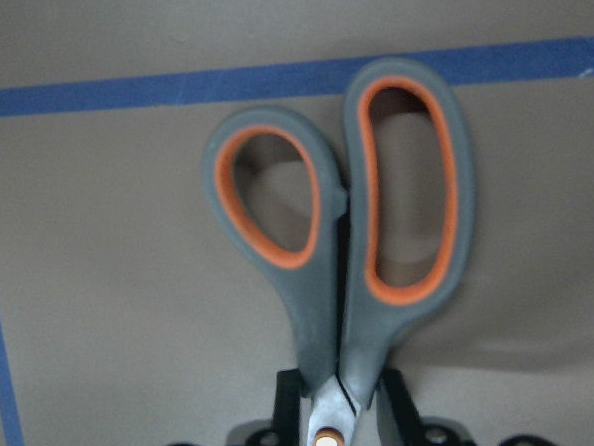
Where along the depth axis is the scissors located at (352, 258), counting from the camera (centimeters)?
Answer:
It's 14.0 centimeters away.
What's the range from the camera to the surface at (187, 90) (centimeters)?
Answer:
Around 15.2 centimeters.
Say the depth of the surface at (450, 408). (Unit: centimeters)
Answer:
It's about 15.1 centimeters away.
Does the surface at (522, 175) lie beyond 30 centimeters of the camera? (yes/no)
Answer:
No.
